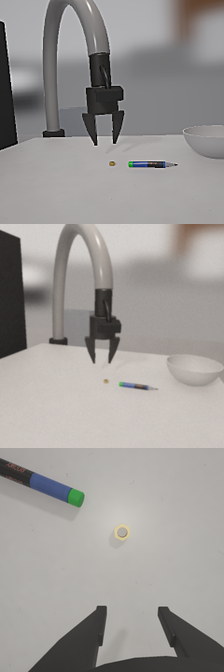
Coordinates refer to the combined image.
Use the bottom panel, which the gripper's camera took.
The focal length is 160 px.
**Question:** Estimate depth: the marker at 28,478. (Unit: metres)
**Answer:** 0.124 m

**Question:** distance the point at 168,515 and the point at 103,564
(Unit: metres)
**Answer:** 0.073 m

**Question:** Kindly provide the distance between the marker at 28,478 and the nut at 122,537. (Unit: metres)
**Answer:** 0.084 m

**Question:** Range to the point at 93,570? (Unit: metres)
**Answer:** 0.153 m

